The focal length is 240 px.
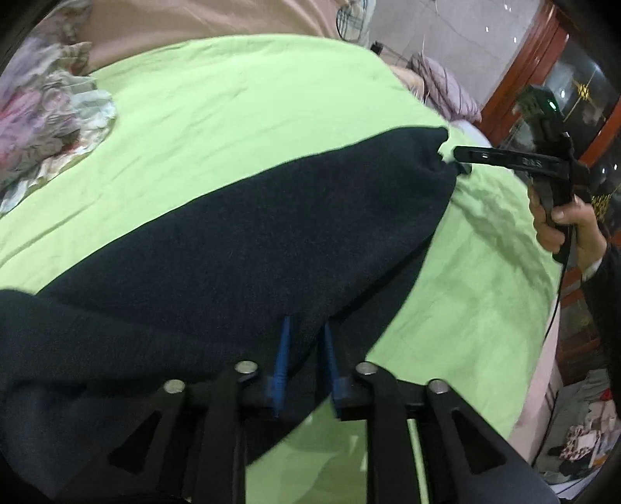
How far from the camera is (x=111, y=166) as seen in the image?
167 mm

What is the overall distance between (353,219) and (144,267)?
14.3 cm

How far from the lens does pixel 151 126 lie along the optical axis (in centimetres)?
19.4

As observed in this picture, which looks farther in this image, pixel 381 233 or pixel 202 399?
pixel 381 233

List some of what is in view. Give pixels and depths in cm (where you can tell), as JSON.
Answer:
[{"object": "crumpled floral cloth", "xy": [51, 128]}, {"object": "green bed sheet", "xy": [241, 101], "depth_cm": 23.8}]

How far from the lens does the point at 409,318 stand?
0.16 metres

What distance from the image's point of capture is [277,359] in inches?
3.23

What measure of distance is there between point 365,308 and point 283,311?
0.05m

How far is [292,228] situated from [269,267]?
3.1 cm

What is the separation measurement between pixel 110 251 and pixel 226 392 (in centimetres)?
12.7

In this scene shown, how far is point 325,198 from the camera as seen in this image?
0.17 metres

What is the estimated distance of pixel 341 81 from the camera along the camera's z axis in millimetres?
321

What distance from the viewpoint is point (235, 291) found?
0.13 meters

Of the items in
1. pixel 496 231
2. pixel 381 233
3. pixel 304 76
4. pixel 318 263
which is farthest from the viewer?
pixel 304 76

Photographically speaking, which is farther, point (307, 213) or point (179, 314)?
point (307, 213)

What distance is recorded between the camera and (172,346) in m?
0.11

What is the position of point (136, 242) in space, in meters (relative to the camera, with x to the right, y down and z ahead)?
(-0.108, -0.011, 0.126)

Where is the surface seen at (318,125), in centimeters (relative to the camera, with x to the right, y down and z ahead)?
(1.4, -15.5, 24.5)
